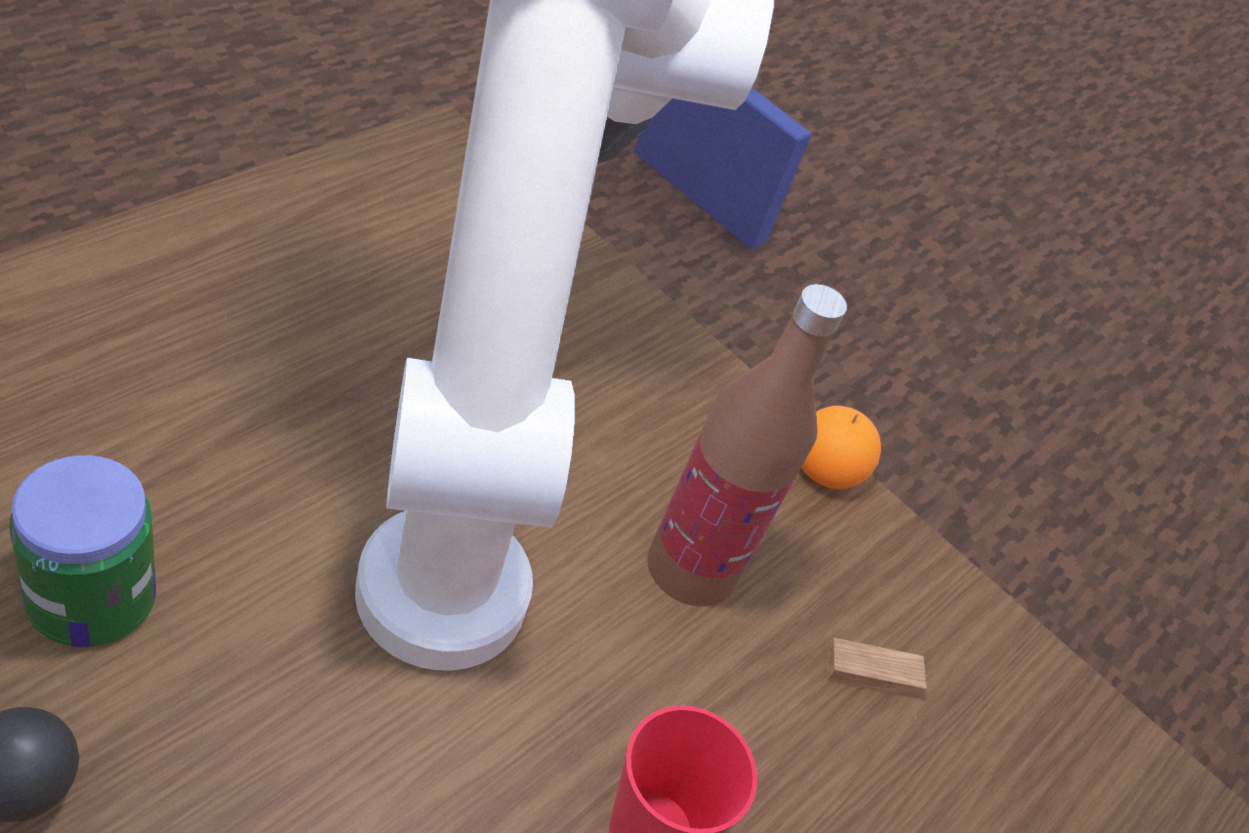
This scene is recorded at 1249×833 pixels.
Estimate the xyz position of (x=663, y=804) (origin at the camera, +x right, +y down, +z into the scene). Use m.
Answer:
(0.027, 0.269, 0.864)

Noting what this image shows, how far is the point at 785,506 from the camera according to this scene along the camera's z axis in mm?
1077

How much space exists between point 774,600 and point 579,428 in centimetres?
22.3

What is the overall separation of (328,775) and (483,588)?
0.160 m

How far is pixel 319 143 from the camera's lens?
2.699 meters

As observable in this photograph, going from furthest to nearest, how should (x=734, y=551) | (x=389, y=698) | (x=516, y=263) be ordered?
1. (x=734, y=551)
2. (x=389, y=698)
3. (x=516, y=263)

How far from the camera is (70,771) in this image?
0.745 meters

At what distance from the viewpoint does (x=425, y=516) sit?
815 mm

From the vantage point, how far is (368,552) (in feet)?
2.964

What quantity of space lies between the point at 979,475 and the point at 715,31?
6.278ft

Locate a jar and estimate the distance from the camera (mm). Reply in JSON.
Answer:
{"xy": [84, 550], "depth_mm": 764}

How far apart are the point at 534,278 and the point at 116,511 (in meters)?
0.310

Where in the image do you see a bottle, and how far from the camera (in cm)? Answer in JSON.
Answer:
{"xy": [745, 460], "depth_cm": 85.7}

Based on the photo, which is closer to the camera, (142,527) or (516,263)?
(516,263)

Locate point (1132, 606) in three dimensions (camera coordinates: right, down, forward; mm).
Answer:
(971, 363, 2384)

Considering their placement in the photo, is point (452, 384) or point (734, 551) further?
point (734, 551)

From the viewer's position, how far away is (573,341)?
45.15 inches

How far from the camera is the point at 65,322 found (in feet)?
3.345

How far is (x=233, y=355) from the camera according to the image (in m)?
1.039
